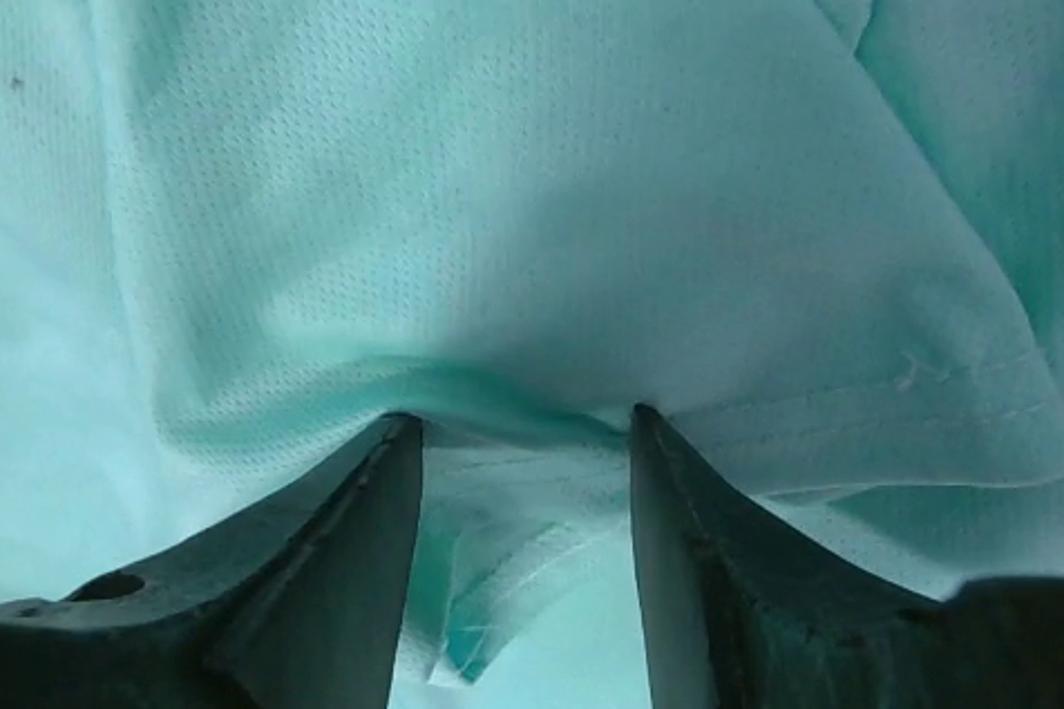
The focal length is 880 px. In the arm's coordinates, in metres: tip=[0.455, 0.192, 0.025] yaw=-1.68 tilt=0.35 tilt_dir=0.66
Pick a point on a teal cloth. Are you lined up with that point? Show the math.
Teal cloth: pixel (264, 119)
Where the gripper would land: (523, 426)
Offset right in the image ~ -0.037 m
Offset up in the image ~ 0.052 m
Image right, in the arm's axes = (cos(yaw), sin(yaw)) = (cos(-1.68), sin(-1.68)) = (-0.109, -0.994)
Image up, in the arm's axes = (-sin(yaw), cos(yaw)) = (0.994, -0.109)
Move = offset right * image right + offset up * image up = -0.037 * (-0.109, -0.994) + 0.052 * (0.994, -0.109) = (0.056, 0.031) m
Goal = tip + move = (0.455, 0.192) + (0.056, 0.031) = (0.511, 0.223) m
Distance to move = sqrt(0.056**2 + 0.031**2) = 0.064 m
Lined up (within 0.02 m)? 0.064 >= 0.02, so no
